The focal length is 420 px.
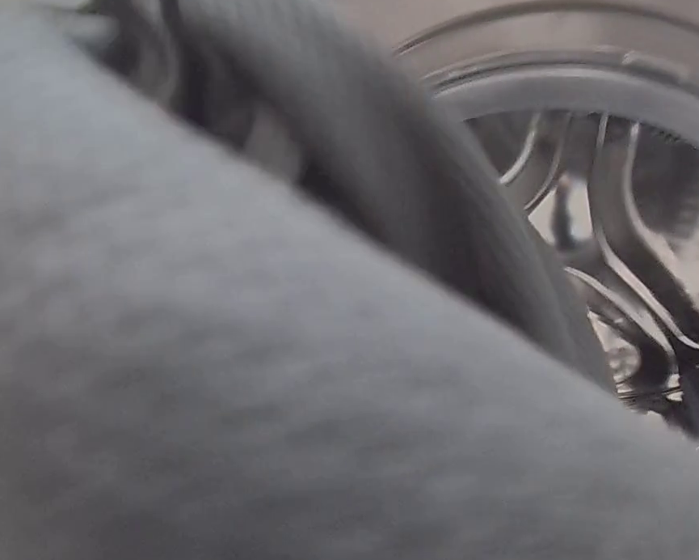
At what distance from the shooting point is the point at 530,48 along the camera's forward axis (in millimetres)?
143

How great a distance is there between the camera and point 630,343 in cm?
44.9

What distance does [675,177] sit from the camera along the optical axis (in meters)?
0.362

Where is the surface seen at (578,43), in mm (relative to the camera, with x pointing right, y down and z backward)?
(88, -86, -134)

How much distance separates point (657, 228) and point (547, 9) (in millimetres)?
351

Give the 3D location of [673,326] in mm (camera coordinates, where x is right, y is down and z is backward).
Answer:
(366, 55, -414)

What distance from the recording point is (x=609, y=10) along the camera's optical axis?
0.124 m

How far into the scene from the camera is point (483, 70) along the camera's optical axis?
153 mm

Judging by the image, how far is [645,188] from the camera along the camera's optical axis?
375 millimetres

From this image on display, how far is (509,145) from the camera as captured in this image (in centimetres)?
42.2

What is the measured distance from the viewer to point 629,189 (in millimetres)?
381

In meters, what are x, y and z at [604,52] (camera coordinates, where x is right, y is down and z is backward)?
(0.095, -0.081, -0.130)

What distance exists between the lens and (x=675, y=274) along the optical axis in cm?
39.4
